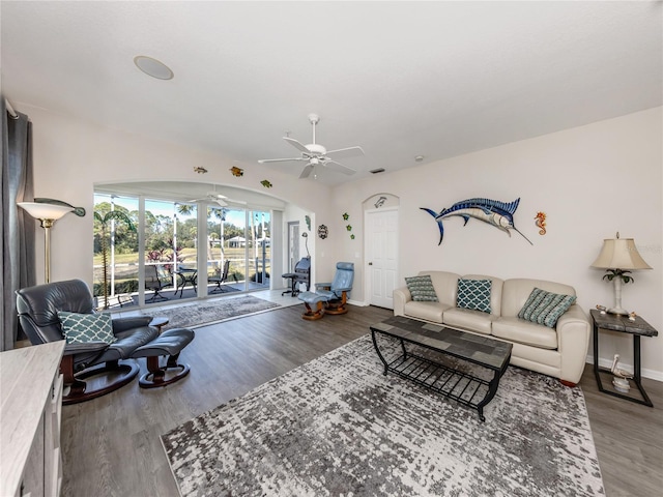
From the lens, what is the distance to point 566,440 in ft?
5.98

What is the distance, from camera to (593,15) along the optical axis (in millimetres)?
1621

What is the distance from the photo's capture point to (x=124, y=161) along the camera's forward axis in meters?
3.32

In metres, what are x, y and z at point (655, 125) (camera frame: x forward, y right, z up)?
(2.69, 3.64, 1.38)

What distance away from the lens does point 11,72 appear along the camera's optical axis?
2.17 metres

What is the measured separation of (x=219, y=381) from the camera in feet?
8.50

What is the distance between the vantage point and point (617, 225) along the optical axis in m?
2.90

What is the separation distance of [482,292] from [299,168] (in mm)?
3858

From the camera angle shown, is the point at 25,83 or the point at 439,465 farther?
the point at 25,83

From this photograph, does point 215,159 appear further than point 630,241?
Yes

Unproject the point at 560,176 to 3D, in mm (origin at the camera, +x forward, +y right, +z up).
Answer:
(3268, 3133, 983)

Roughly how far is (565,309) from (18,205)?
6060mm

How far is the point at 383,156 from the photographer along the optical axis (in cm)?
418

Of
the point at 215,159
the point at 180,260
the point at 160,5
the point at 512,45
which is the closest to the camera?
the point at 160,5

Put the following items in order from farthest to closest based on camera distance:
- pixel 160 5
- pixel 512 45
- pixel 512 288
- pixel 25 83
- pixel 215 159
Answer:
1. pixel 215 159
2. pixel 512 288
3. pixel 25 83
4. pixel 512 45
5. pixel 160 5

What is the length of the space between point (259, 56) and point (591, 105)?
3522 millimetres

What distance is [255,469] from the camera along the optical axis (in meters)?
1.60

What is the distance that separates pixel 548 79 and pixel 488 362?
8.67 feet

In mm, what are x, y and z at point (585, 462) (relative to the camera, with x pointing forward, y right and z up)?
(1640, 1743, -1466)

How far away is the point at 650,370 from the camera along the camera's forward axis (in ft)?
8.95

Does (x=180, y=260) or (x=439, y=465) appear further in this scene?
(x=180, y=260)

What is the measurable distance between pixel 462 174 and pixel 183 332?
15.7 ft

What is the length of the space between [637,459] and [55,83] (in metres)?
5.75
